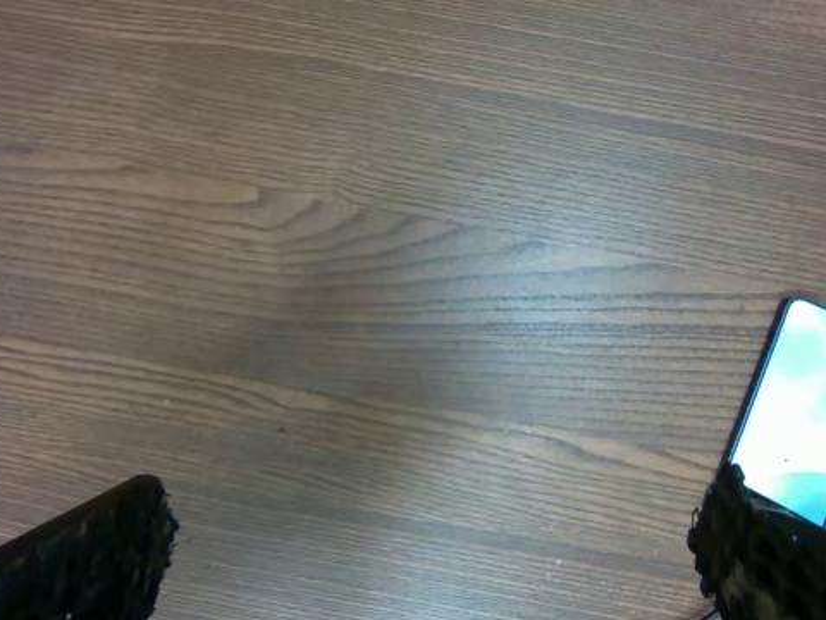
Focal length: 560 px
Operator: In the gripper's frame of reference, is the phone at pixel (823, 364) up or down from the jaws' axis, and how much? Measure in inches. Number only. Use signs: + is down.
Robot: 4.7
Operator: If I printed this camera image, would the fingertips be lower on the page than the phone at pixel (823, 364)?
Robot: yes
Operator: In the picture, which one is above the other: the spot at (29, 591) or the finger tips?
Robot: the finger tips
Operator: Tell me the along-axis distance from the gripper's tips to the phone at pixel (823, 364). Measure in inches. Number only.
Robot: 9.4
